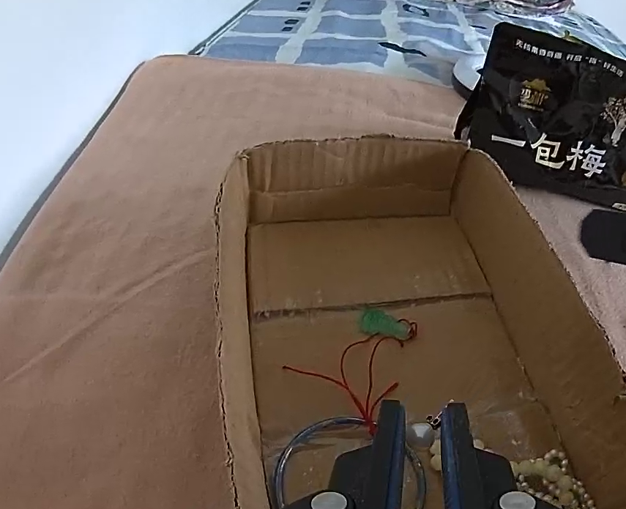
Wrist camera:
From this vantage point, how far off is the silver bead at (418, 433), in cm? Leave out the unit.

20.8

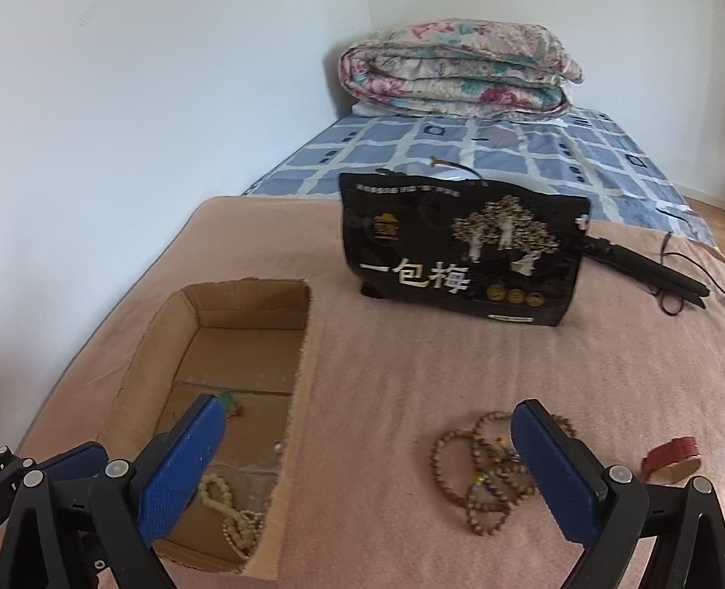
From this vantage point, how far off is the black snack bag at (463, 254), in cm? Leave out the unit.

31.8

